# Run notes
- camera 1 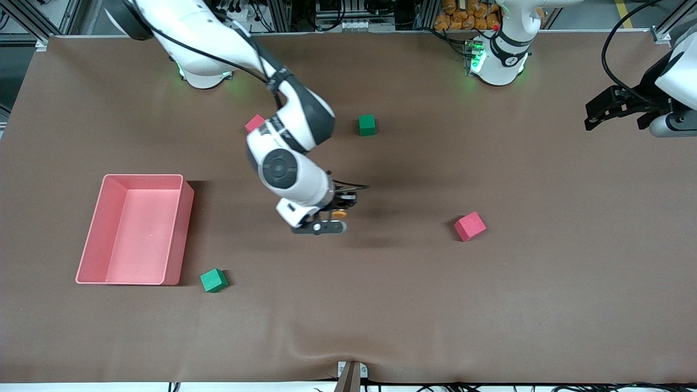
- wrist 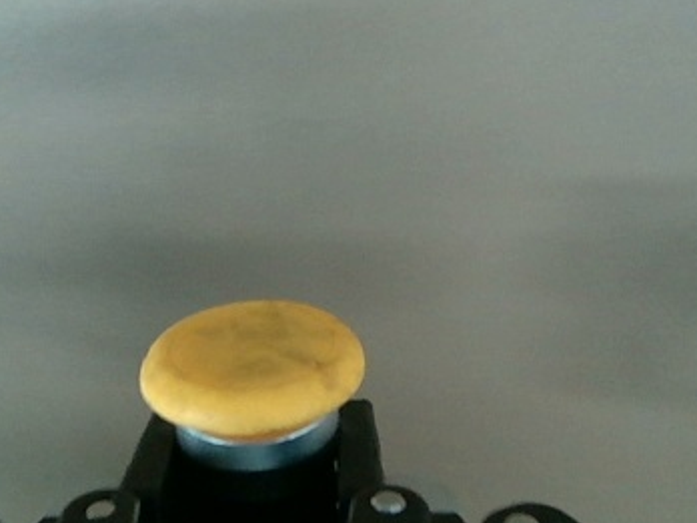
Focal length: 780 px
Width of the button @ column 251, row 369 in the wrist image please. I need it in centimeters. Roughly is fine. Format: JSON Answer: {"answer_cm": 4}
